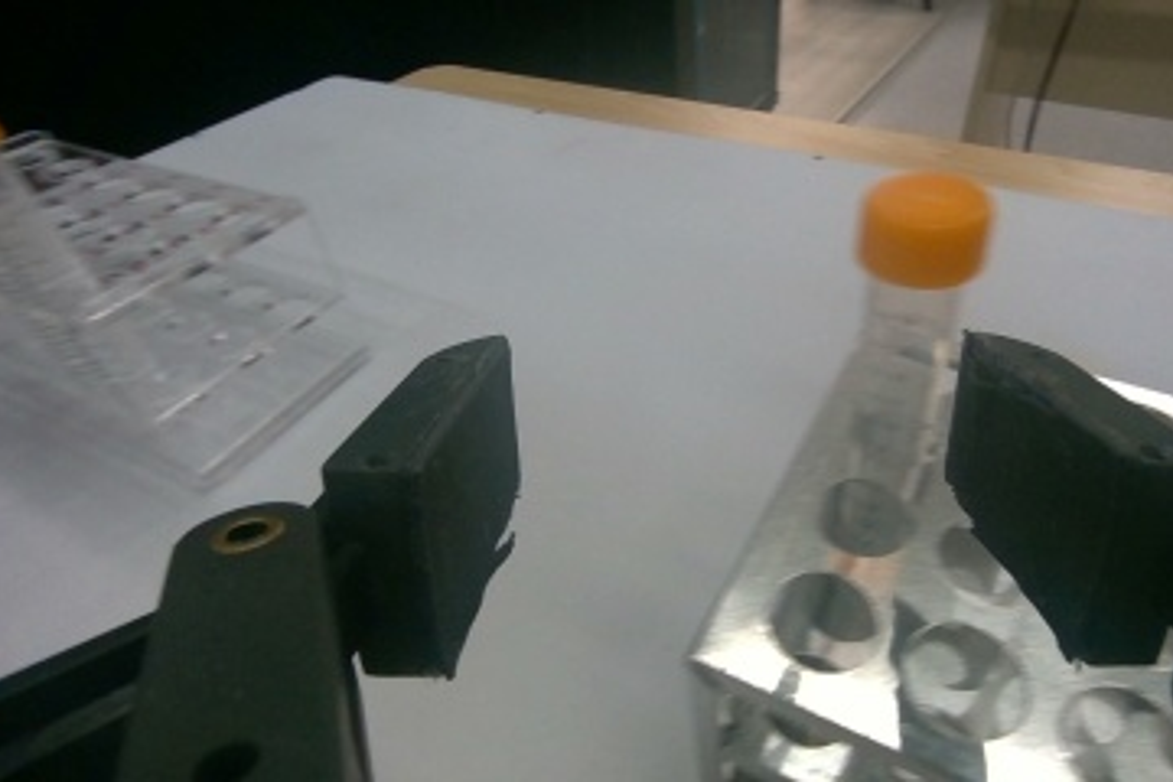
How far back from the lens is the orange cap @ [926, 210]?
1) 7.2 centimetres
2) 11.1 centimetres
2
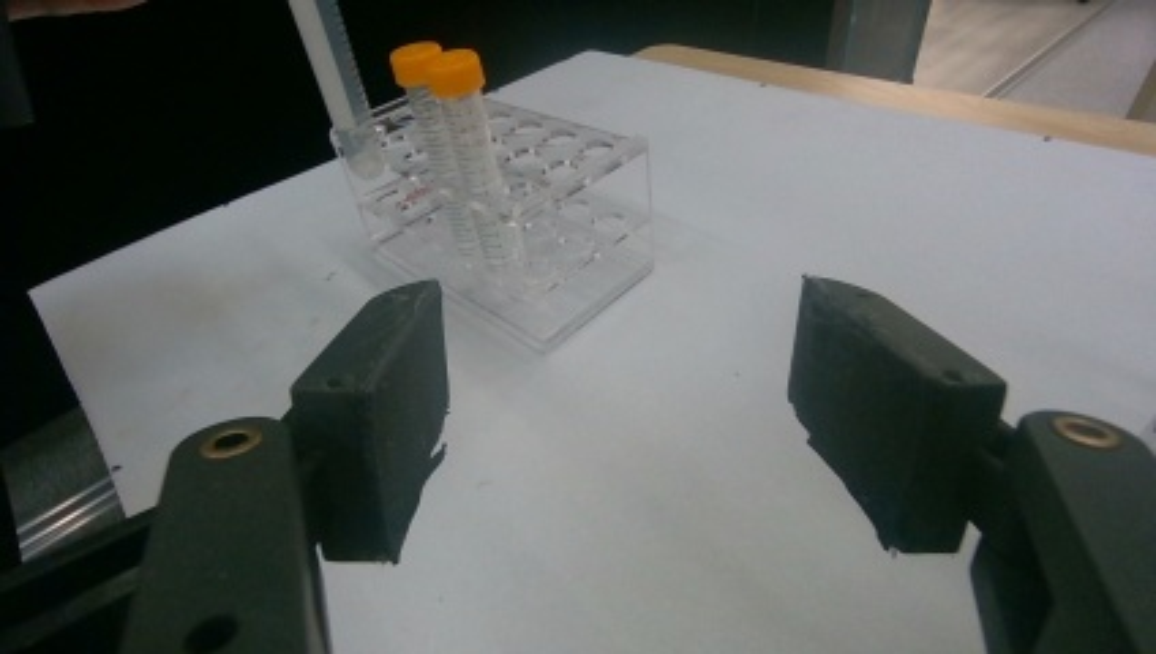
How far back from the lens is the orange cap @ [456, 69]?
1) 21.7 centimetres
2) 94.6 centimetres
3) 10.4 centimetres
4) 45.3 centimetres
1
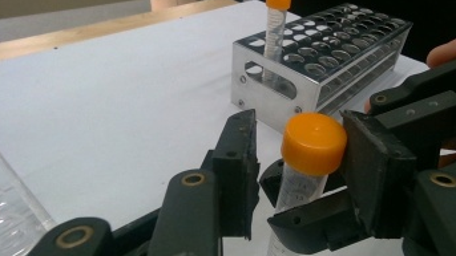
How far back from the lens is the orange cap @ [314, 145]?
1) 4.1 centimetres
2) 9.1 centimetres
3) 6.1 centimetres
2
